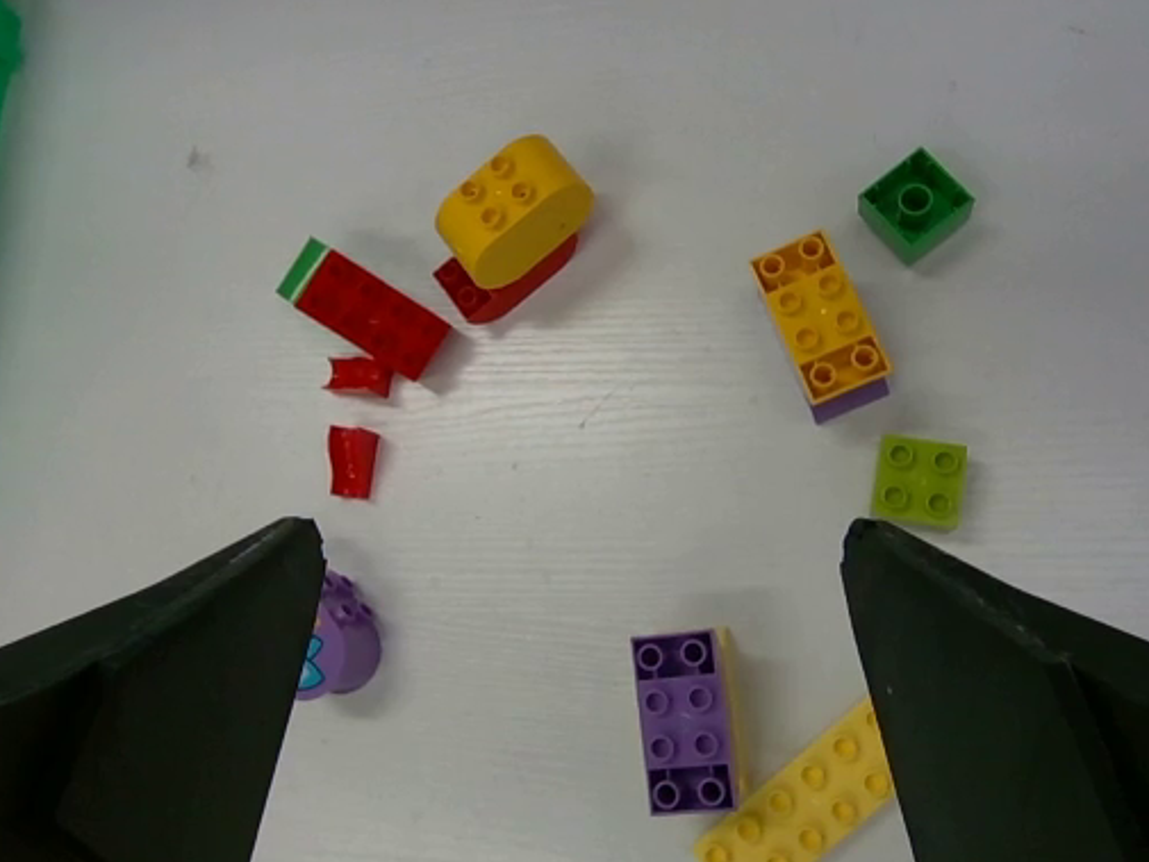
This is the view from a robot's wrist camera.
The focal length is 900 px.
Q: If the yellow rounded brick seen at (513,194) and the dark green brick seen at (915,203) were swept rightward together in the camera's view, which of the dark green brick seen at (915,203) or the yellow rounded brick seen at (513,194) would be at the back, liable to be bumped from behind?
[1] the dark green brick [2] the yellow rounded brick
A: [2] the yellow rounded brick
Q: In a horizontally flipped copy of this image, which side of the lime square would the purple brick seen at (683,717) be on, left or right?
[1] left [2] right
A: [2] right
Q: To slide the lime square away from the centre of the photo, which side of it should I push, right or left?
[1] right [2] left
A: [2] left
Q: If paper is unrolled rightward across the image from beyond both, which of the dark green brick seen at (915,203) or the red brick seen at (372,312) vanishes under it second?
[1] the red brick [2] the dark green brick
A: [2] the dark green brick
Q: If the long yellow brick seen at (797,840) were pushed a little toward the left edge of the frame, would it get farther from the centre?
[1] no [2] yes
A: [1] no
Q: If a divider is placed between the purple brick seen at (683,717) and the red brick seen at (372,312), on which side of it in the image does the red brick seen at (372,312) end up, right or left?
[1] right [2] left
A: [2] left
